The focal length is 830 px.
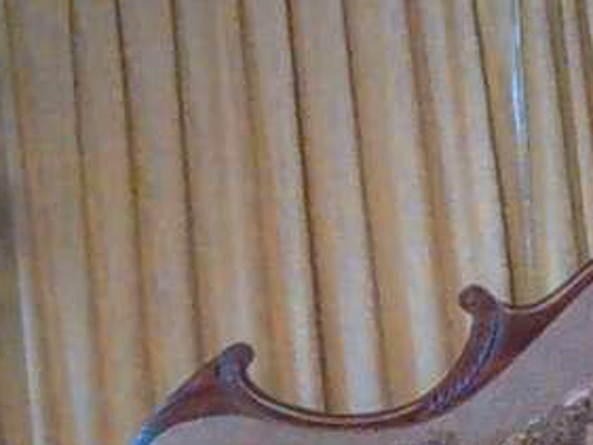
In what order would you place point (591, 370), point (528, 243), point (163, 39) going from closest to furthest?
point (591, 370) < point (528, 243) < point (163, 39)

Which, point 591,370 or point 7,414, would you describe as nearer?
point 591,370

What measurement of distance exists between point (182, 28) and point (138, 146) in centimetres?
37.1

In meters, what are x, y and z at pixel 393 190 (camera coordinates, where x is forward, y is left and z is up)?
(2.350, -0.279, 0.088)

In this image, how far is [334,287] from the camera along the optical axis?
2.376m

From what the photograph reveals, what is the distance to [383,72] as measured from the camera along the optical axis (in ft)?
7.812

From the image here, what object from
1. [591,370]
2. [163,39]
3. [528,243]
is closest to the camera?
[591,370]

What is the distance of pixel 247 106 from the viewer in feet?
8.139

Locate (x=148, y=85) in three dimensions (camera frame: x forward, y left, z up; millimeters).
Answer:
(2574, 428, 400)

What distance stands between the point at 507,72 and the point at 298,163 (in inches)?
25.17

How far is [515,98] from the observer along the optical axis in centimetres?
226.1

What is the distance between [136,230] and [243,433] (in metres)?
0.922

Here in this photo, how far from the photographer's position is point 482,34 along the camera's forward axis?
230.9 centimetres

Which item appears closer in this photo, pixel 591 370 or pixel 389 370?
pixel 591 370

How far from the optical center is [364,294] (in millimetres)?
2347

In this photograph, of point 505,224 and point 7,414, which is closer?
point 505,224

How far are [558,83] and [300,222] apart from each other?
2.680ft

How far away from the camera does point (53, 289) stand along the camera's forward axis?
260.9cm

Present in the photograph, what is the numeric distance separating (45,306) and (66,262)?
150 millimetres

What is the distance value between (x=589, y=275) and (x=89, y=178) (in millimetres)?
1546

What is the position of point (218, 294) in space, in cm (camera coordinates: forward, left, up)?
(246.5, 22.3, -21.4)

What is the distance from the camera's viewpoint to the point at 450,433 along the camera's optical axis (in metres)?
1.642

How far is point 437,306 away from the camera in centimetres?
229.3
